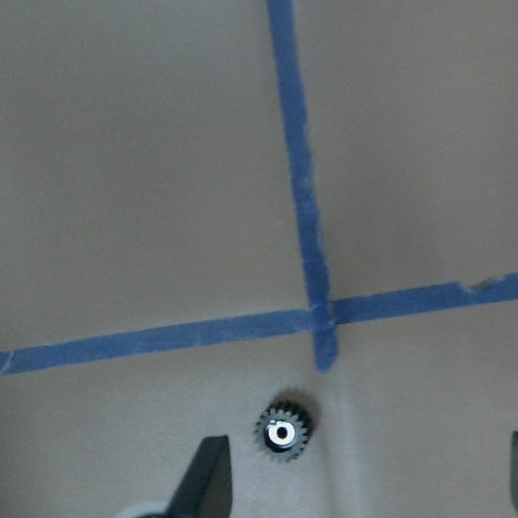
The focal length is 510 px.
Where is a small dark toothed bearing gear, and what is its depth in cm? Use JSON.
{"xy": [285, 425], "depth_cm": 20.7}
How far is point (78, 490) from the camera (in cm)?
22.2
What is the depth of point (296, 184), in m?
0.20
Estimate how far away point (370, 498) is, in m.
0.21
